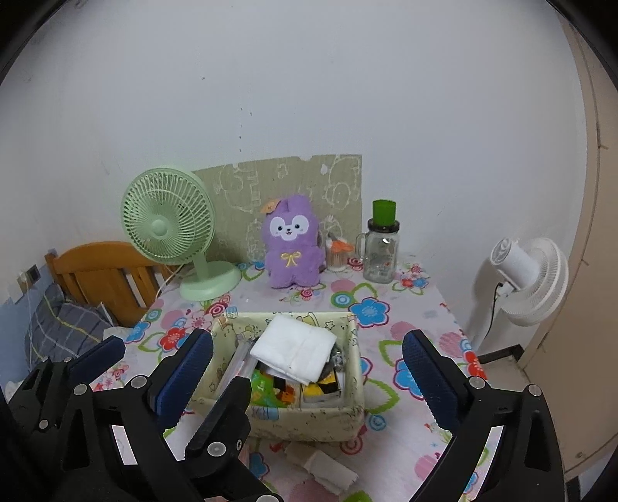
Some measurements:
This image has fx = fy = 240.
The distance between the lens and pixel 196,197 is 40 cm.
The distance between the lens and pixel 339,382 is 30 cm.
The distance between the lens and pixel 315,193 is 59 cm.
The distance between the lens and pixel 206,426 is 7 cm.
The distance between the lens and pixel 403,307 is 46 cm.
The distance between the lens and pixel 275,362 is 27 cm.
